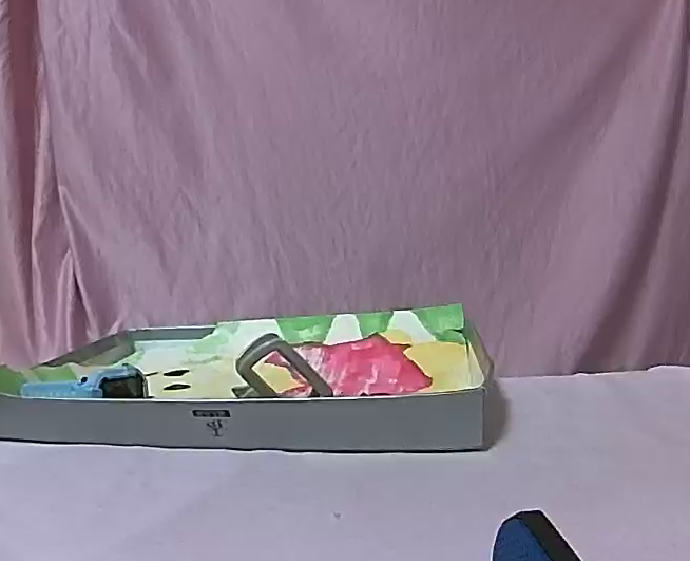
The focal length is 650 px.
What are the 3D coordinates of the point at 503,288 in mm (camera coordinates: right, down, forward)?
(308, 13, 1230)

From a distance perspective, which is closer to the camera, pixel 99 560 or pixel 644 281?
pixel 99 560

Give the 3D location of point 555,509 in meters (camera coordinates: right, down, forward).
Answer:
(0.104, 0.105, 0.286)

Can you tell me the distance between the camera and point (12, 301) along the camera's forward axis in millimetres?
1250

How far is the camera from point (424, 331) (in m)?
0.597

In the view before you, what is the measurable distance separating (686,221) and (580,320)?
316mm

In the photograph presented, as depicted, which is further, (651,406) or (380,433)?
(651,406)

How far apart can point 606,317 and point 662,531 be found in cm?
99.9

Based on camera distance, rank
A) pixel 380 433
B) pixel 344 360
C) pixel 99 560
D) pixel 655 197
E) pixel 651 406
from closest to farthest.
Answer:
pixel 99 560, pixel 380 433, pixel 651 406, pixel 344 360, pixel 655 197

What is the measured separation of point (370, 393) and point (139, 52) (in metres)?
1.010

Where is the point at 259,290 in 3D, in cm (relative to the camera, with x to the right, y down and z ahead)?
(-16.4, 1.8, 124.0)

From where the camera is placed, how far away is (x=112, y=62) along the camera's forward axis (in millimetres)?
1217

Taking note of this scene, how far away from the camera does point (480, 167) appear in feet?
4.037

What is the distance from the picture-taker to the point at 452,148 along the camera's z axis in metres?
1.235

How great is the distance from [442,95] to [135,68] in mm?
614

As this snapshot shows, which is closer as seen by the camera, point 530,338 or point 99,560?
point 99,560

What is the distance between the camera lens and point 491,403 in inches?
17.92

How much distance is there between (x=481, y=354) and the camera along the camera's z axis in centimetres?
46.5

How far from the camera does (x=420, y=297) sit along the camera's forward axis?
48.94 inches

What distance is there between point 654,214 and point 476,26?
0.502 m

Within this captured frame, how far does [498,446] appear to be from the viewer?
14.72 inches

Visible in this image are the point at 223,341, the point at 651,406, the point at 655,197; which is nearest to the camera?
the point at 651,406

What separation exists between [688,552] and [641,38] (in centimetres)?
121.4
